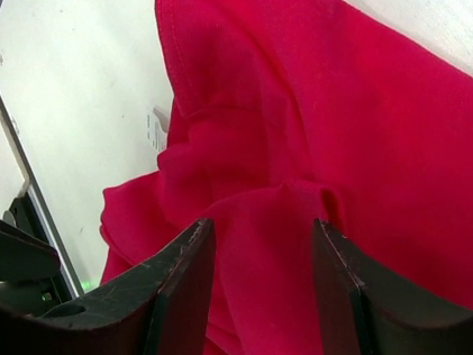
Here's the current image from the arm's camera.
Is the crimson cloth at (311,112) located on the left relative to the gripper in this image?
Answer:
no
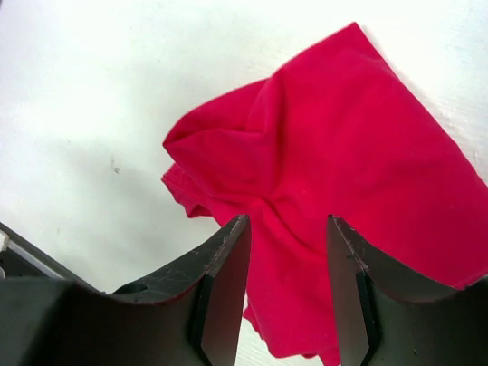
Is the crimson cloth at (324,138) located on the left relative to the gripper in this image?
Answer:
no
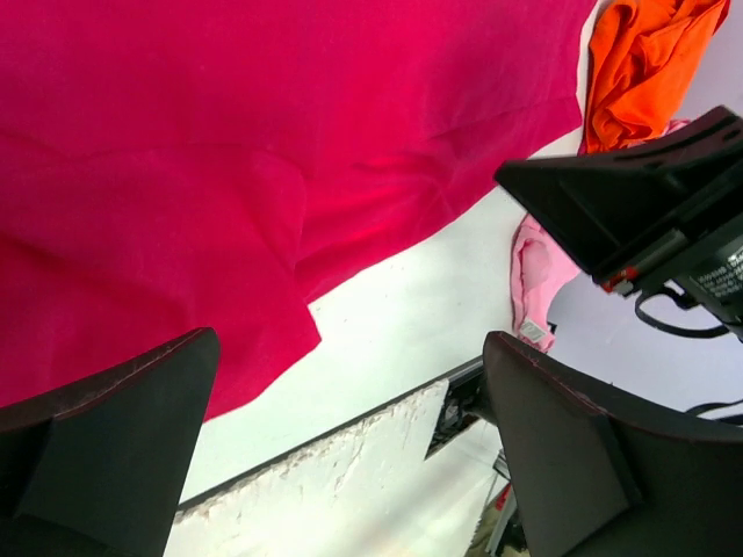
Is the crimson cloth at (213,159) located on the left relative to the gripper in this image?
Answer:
yes
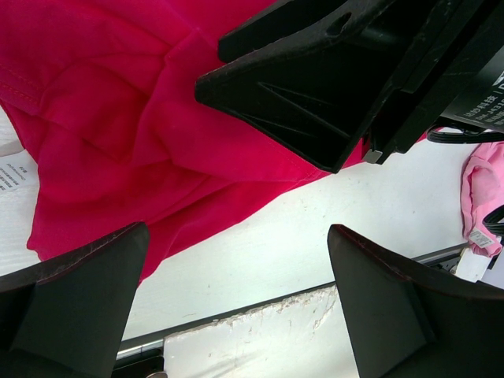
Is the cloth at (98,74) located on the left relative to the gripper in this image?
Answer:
yes
